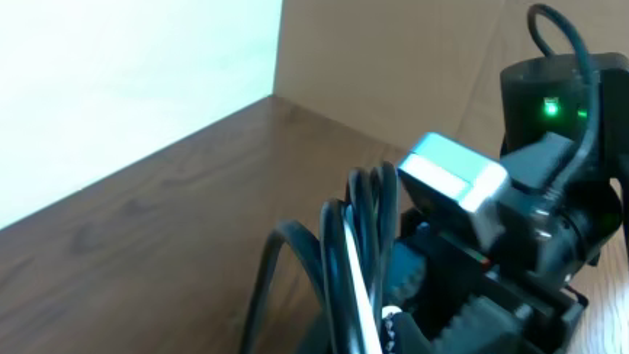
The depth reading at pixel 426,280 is 231 millimetres.
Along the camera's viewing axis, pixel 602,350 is 598 millimetres out.
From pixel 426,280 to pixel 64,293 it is 463 millimetres.
